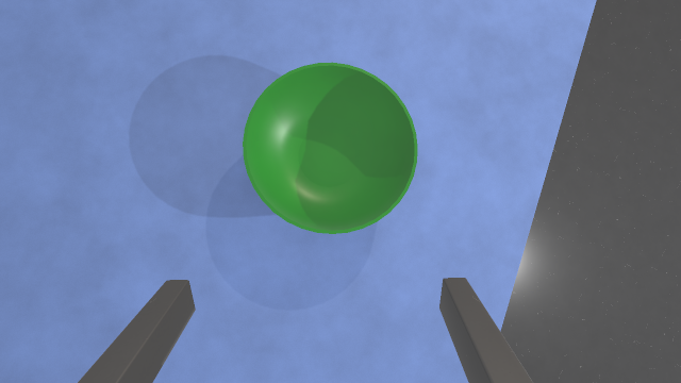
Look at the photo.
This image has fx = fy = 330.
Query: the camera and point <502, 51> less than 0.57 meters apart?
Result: yes
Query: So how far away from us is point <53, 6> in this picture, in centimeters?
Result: 33.0 centimeters
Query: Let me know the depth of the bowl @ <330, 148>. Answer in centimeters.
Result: 33.8 centimeters
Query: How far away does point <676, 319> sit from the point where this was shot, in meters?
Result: 1.239 meters
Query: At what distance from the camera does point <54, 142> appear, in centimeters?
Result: 31.5 centimeters
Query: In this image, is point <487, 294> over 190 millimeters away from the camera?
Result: yes
